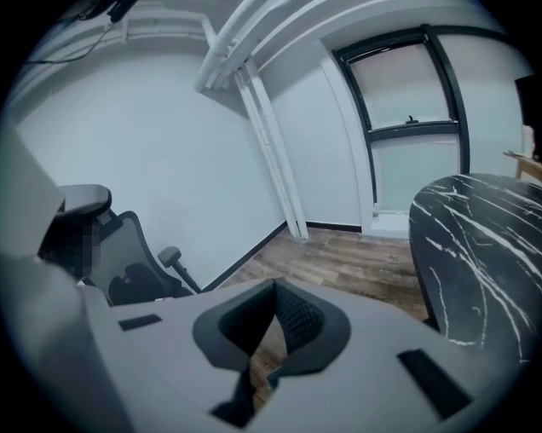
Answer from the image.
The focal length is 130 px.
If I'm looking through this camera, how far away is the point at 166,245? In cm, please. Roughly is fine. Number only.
91
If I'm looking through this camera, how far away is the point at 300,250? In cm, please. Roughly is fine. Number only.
129
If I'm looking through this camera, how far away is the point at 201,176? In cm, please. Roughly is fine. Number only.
108
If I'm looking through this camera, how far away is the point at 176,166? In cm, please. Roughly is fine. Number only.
93
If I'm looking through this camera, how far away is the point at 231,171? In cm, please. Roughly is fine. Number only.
127
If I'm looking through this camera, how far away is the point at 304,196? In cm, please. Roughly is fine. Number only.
140
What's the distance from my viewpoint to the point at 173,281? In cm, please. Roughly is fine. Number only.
62
